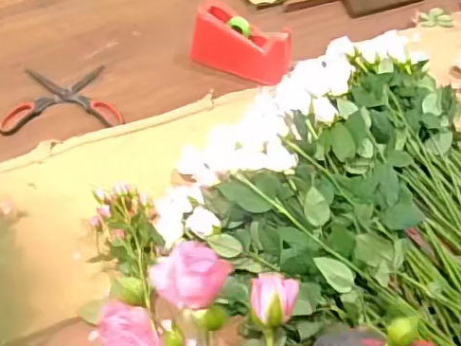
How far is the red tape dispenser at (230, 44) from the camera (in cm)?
105.1
